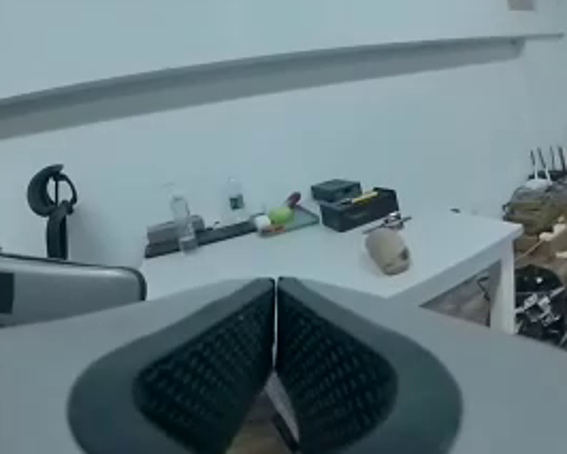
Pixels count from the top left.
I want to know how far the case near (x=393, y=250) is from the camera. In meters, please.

0.727 m

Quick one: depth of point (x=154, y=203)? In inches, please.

54.8 in

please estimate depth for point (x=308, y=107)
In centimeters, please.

149.8 cm

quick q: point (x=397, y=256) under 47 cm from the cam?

No

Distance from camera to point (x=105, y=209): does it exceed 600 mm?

Yes

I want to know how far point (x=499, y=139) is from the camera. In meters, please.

1.922 m

